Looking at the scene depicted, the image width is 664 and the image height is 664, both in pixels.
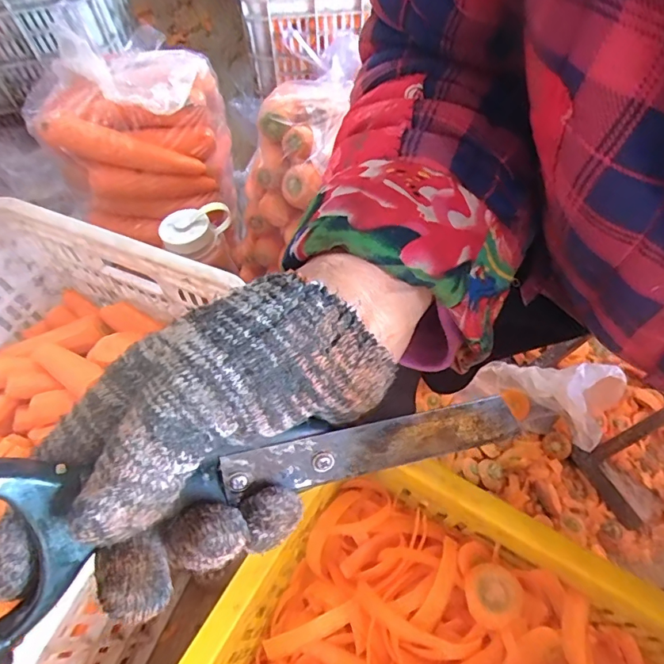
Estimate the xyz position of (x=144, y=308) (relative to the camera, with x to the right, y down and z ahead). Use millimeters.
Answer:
(-241, -30, 610)

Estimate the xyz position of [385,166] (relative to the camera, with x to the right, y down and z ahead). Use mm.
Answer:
(23, -70, 202)

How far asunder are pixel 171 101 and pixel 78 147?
137mm

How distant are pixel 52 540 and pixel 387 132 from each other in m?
0.204

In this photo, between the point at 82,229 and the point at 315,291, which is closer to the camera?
the point at 315,291

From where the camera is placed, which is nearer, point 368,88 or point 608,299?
point 608,299

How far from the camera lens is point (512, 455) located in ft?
2.125

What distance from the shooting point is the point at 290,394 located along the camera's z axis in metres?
0.144

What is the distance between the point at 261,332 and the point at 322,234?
0.175ft

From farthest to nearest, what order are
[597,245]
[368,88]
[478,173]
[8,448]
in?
[8,448], [368,88], [478,173], [597,245]

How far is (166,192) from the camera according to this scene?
685 millimetres

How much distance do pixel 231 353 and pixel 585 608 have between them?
14.66 inches

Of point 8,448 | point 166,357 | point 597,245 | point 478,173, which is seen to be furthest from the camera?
point 8,448

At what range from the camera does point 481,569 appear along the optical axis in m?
0.371

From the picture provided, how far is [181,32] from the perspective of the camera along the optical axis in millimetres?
1195

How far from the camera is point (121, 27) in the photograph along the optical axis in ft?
3.168

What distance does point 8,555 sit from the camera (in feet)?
0.483

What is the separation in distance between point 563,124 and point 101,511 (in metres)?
0.195

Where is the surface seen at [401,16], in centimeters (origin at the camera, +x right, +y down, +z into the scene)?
(3.5, -16.1, 24.1)

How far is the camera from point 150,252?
1.629ft

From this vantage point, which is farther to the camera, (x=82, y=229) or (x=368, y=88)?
(x=82, y=229)

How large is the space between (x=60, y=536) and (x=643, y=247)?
22.7 cm

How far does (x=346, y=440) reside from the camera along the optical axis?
17.1 centimetres
